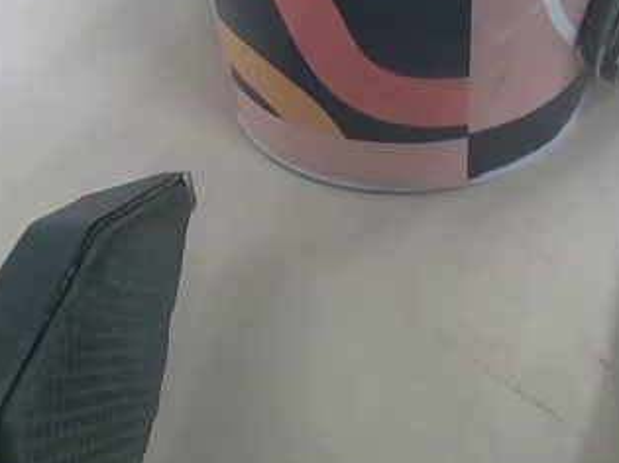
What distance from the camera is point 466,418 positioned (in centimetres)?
10.2

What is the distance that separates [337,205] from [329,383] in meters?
0.03

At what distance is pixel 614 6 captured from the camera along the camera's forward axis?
0.11 metres

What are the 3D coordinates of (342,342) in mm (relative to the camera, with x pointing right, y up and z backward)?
(5, -16, -111)

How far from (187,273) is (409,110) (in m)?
0.04

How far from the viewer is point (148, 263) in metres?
0.09

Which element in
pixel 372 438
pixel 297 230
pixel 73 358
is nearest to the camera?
pixel 73 358

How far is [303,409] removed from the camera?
106 mm

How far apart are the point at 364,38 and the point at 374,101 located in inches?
0.43

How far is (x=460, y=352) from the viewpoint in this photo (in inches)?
4.25

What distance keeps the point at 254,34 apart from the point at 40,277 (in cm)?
5.5

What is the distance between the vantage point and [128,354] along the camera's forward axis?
0.08m

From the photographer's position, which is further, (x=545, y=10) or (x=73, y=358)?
(x=545, y=10)

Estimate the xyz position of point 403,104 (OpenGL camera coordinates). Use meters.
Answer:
(0.014, 0.018, -0.110)

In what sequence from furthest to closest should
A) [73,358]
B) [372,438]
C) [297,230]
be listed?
[297,230] > [372,438] > [73,358]

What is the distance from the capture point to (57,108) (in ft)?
0.51

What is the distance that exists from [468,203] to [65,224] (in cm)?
6.9

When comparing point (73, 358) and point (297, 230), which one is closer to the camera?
point (73, 358)

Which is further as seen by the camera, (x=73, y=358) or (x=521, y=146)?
(x=521, y=146)

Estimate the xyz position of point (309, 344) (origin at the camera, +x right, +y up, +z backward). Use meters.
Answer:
(0.000, -0.016, -0.112)

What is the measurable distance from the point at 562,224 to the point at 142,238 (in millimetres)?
68

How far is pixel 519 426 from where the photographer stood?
0.10 m

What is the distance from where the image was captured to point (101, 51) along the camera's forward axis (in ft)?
0.54
